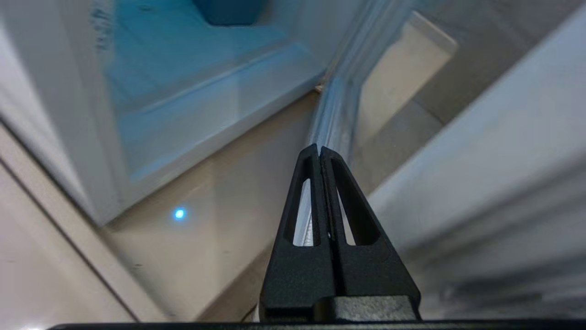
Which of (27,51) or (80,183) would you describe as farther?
(80,183)

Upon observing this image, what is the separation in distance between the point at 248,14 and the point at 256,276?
13.22 inches

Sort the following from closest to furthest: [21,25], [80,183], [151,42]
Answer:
[21,25]
[80,183]
[151,42]

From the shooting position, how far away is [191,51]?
37.3cm

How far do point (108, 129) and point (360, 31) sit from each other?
1.041 ft

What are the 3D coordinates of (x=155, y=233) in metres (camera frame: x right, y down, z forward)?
(-0.136, 0.063, 0.292)

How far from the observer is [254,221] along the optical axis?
336mm

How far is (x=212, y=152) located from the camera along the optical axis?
0.338 m

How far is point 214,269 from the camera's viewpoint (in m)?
0.295

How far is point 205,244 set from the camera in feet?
0.997

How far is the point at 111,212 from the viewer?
0.258 metres

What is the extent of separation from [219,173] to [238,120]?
0.065m

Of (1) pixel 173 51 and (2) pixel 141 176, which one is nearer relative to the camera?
(2) pixel 141 176

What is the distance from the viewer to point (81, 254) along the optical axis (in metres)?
0.248

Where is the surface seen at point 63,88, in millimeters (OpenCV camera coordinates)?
(-108, -38, 139)

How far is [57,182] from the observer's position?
0.880 ft

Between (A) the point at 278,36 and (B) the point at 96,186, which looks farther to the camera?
(A) the point at 278,36

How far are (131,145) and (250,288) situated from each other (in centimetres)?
18.0

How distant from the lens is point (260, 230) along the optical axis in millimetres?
333

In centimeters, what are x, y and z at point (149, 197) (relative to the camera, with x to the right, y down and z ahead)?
(-14.9, 2.9, 30.6)

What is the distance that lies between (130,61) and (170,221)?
0.186 meters

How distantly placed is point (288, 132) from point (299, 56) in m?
0.119

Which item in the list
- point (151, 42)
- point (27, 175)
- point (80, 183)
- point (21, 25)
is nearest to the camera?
point (21, 25)
